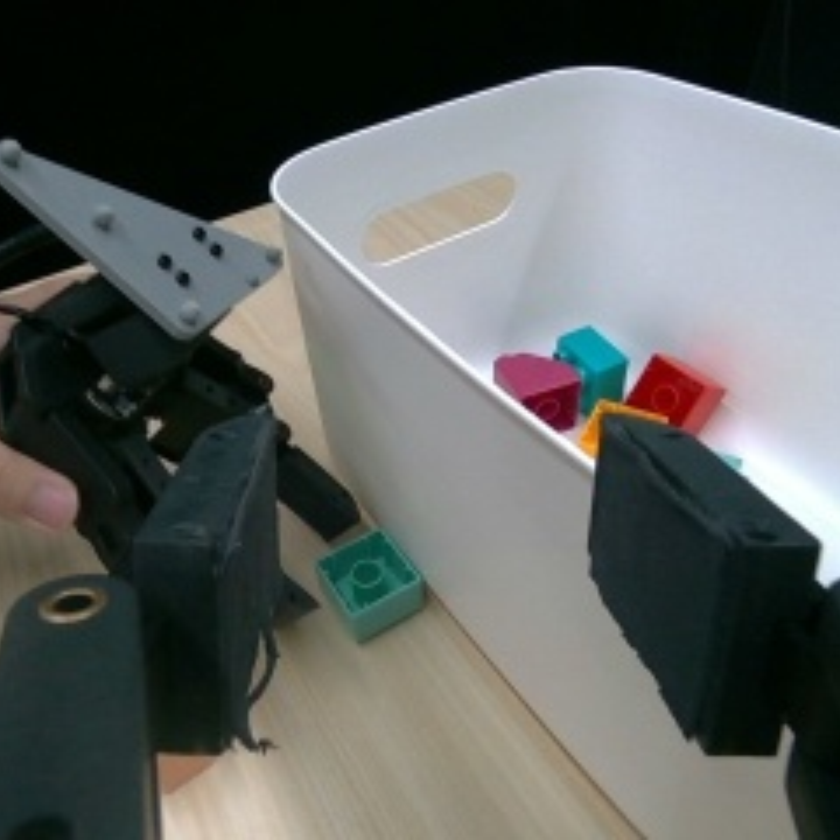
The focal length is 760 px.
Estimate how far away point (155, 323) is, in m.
0.23
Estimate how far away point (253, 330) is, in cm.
46.1
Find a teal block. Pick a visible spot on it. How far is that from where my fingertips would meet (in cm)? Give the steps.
Where the fingertips would meet: pixel (429, 463), depth ≈ 11.2 cm
Teal block: pixel (369, 575), depth ≈ 30.4 cm
Forward = object depth − fingertip depth = 30.4 − 11.2 = 19.2 cm
Right of the fingertips ≈ -0.9 cm
Down from the fingertips ≈ 5.6 cm
Total distance = √(forward² + right² + down²) = √(19.2² + (-0.9)² + 5.6²) = 20.0 cm
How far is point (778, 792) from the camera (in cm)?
15.5
